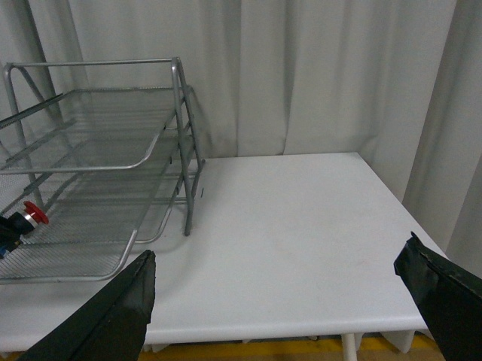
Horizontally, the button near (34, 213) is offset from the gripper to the left.
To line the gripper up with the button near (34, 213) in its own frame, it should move 10.7 inches left and 6.0 inches down.
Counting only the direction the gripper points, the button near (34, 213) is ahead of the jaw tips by 9.1 inches.
